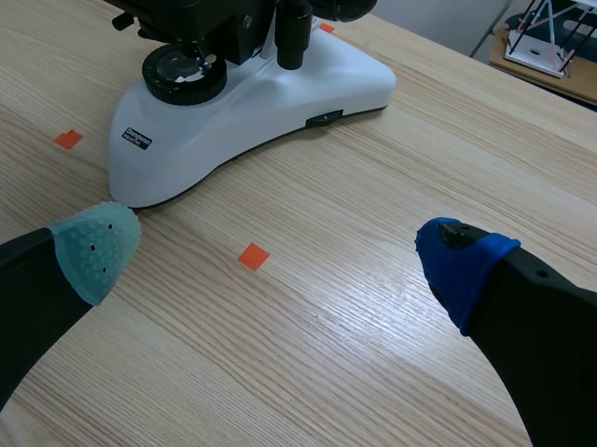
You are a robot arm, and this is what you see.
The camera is 28.0 centimeters above the tabletop.
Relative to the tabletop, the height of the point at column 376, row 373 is 0.0 centimeters.
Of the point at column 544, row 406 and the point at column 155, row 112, the point at column 155, row 112 is lower.
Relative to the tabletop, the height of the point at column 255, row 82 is 6.7 centimeters.
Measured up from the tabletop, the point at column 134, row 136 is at 5.6 centimeters.
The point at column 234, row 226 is 0.0 centimeters above the tabletop.
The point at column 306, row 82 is 5.6 centimeters above the tabletop.
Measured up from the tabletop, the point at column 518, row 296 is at 21.0 centimeters.
